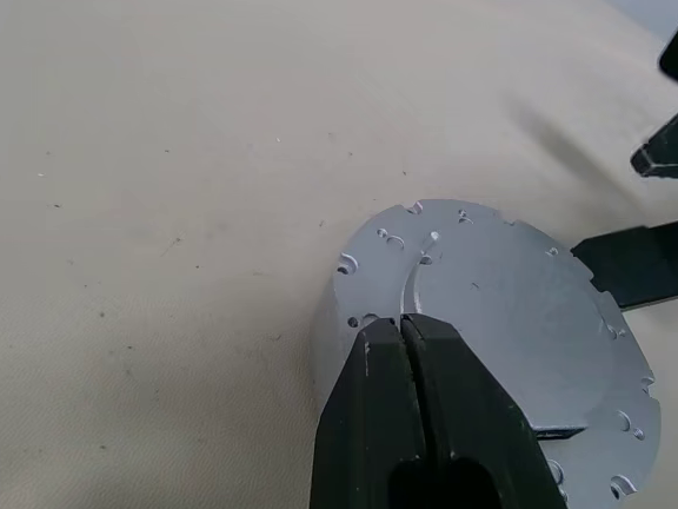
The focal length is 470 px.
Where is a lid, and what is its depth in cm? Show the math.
Location: (524, 335)
Edge pixels: (333, 277), (660, 420)
Apparent span = √((660 − 333)² + (420 − 277)²) = 357 px
True span ≈ 9.4 cm
Depth = focal length × true span / apparent span = 470 × 9.4 / 357 = 12.4 cm
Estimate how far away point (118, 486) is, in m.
0.105
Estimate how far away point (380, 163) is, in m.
0.203
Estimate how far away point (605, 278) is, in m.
0.159
